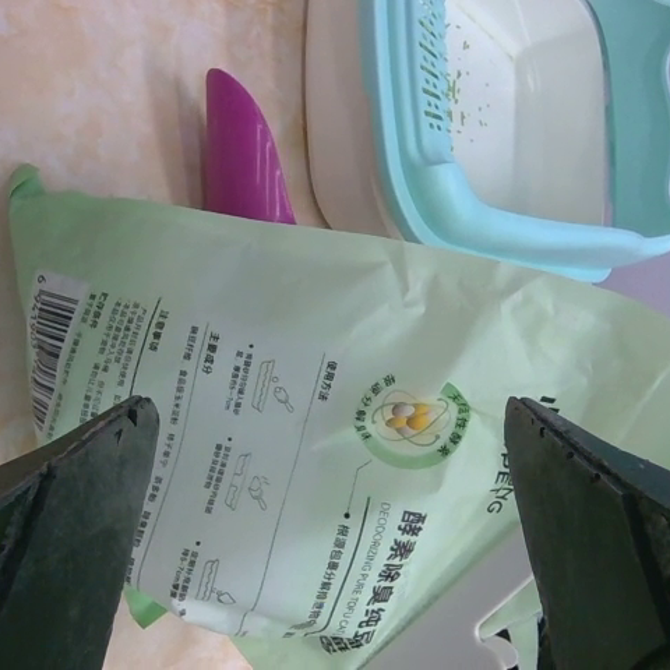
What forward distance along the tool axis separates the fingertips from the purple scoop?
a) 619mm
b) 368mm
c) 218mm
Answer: c)
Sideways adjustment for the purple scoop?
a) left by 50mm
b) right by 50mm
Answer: a)
